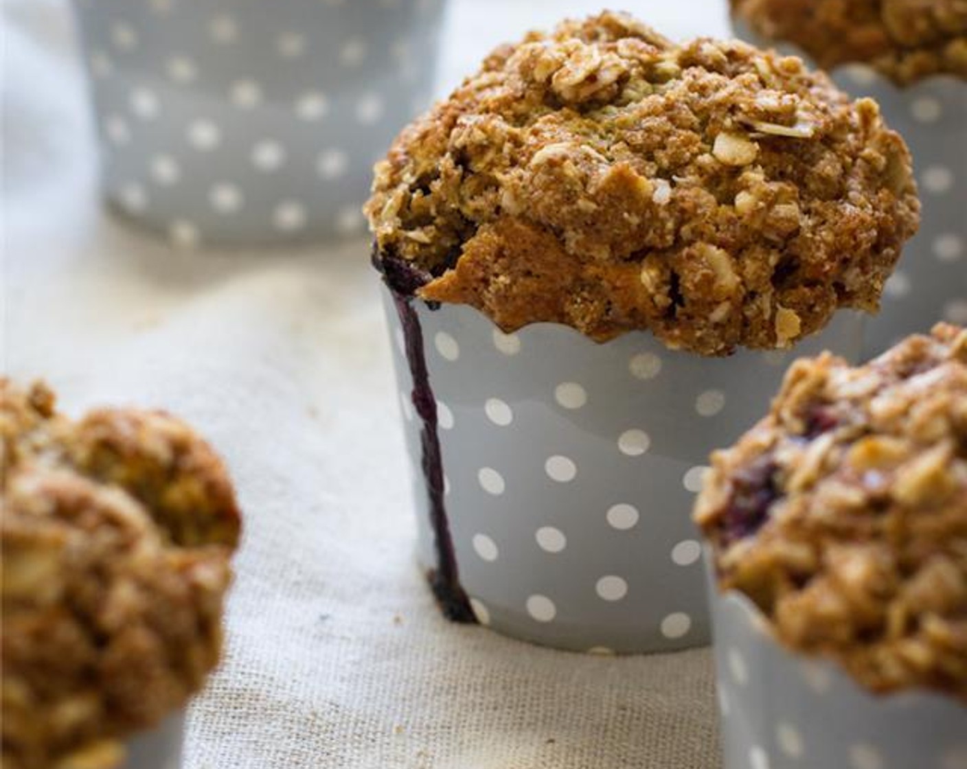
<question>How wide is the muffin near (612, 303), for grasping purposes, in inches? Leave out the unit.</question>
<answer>2.6</answer>
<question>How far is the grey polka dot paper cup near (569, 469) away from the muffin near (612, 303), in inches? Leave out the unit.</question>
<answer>1.1</answer>
